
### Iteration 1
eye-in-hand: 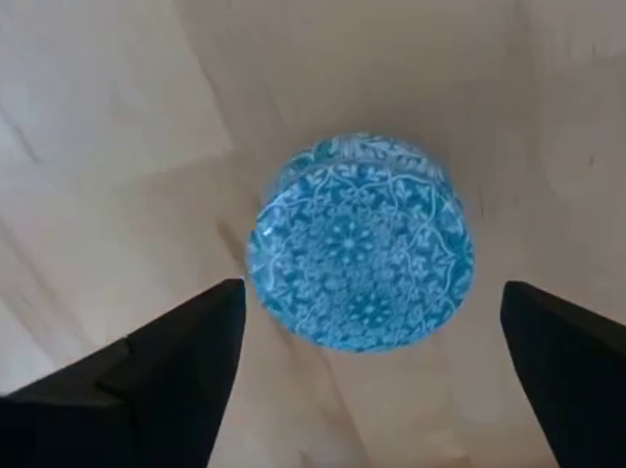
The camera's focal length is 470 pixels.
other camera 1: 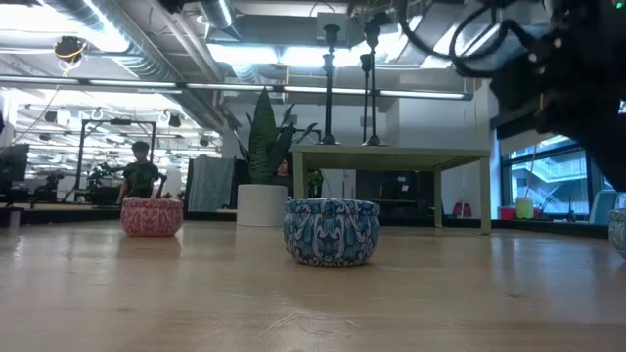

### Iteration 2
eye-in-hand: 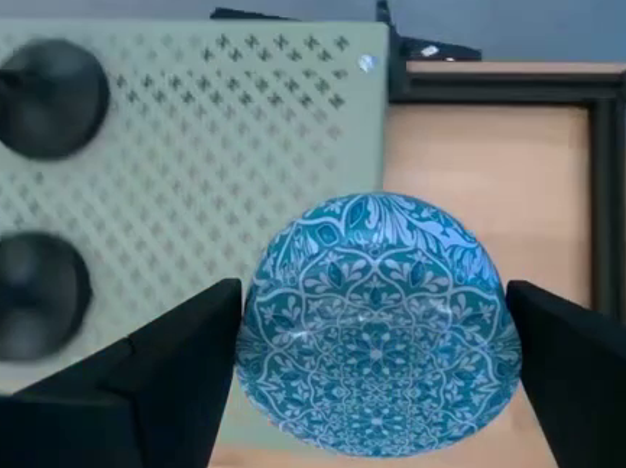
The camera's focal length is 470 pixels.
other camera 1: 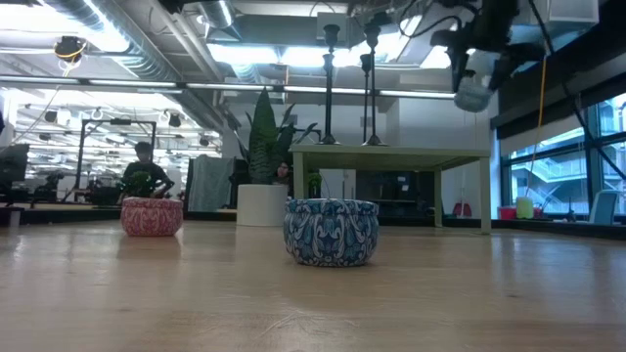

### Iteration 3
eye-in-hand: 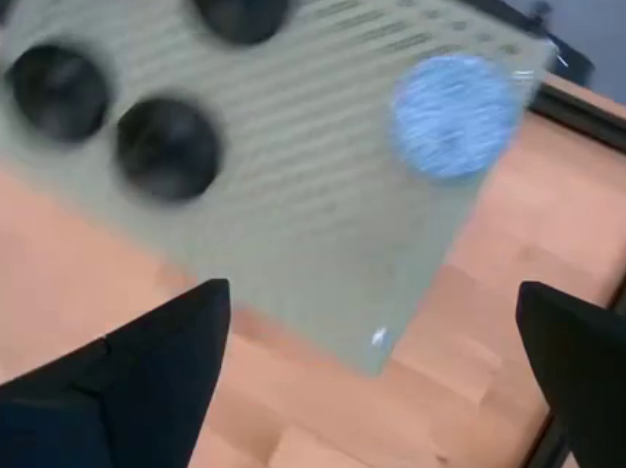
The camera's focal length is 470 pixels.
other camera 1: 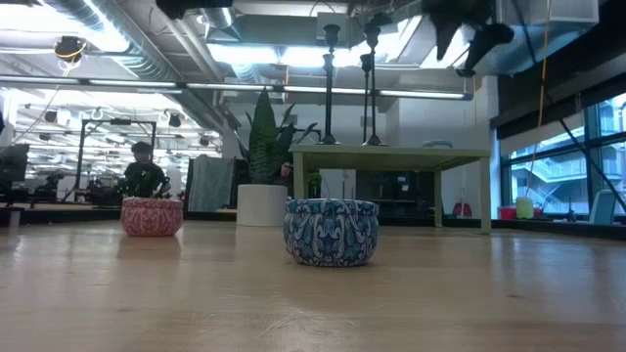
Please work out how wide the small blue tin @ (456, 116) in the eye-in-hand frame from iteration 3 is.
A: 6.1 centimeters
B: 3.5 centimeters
A
